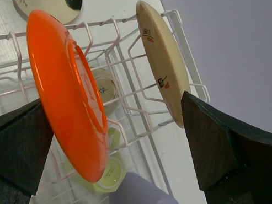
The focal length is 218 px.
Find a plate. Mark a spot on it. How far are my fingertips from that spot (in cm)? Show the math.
Where the fingertips would meet: pixel (119, 97), depth ≈ 14.9 cm
Plate: pixel (65, 99), depth ≈ 13.6 cm
Forward = object depth - fingertip depth = 13.6 - 14.9 = -1.3 cm
Right of the fingertips ≈ -3.3 cm
Down from the fingertips ≈ 0.0 cm
Straight-line distance = √(forward² + right² + down²) = √((-1.3)² + (-3.3)² + 0.0²) = 3.5 cm
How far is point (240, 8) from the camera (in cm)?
50.2
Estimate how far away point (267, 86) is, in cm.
50.8
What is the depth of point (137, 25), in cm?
60.8
